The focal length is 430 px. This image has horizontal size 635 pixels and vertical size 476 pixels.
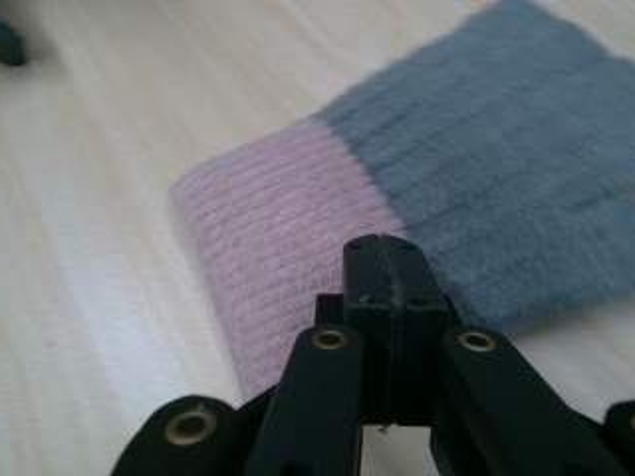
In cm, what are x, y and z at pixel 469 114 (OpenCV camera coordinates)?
(4.8, -3.9, 13.5)

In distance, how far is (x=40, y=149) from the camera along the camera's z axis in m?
0.164

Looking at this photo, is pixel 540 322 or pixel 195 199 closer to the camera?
pixel 540 322

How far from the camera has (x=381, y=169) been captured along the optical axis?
0.126 metres

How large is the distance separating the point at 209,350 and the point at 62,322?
1.89 inches

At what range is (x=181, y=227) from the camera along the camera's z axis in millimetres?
142

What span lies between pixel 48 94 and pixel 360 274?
0.528 feet

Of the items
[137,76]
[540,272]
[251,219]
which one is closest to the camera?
[540,272]

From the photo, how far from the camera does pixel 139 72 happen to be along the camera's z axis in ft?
0.572

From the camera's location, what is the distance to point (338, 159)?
0.131m

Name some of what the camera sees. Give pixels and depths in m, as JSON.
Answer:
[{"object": "pink cuff", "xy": [282, 229], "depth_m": 0.114}]

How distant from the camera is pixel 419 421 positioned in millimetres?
75

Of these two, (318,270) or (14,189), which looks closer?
(318,270)

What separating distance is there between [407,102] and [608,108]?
2.64 inches

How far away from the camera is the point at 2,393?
0.127m

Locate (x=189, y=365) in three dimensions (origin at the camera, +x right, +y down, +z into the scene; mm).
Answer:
(-36, 36, 123)

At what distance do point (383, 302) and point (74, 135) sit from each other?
145 mm

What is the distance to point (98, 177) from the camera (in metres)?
0.155
